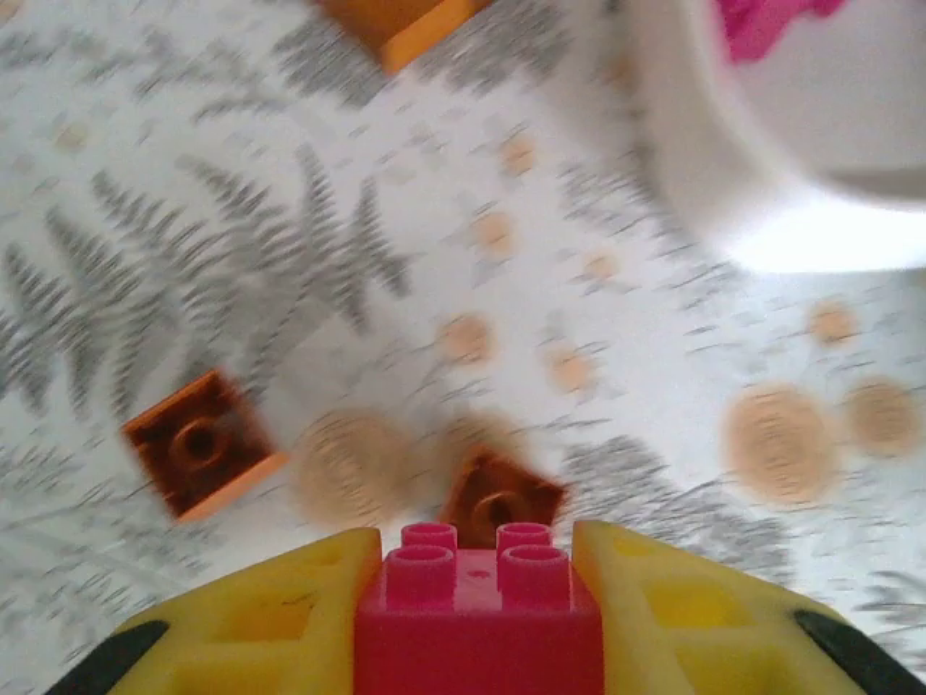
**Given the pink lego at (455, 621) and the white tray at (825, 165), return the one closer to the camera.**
pink lego

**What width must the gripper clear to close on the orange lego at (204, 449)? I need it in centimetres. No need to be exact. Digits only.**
3

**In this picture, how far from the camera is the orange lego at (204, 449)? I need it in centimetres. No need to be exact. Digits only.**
16

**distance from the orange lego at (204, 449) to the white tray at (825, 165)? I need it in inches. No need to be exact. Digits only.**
10

